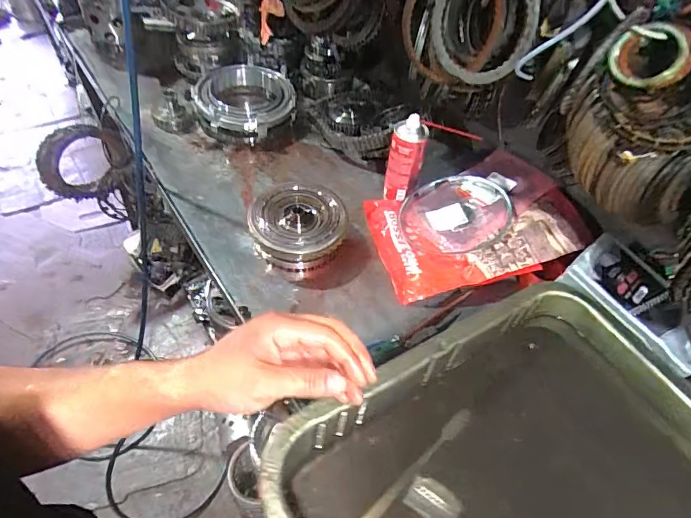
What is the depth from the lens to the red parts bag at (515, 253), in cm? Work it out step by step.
Edge pixels: (382, 265), (566, 195)
Actual size across the view ≈ 37.2 cm
Apparent size = √((566 − 382)² + (265 − 195)²) = 197 px
Focal length ≈ 460 px
Distance = focal length × actual size / apparent size = 460 × 37.2 / 197 = 86.9 cm
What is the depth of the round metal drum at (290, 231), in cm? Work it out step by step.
Edge pixels: (247, 227), (347, 227)
Actual size across the view ≈ 18.6 cm
Apparent size = 347 − 247 = 100 px
Distance = focal length × actual size / apparent size = 460 × 18.6 / 100 = 85.6 cm
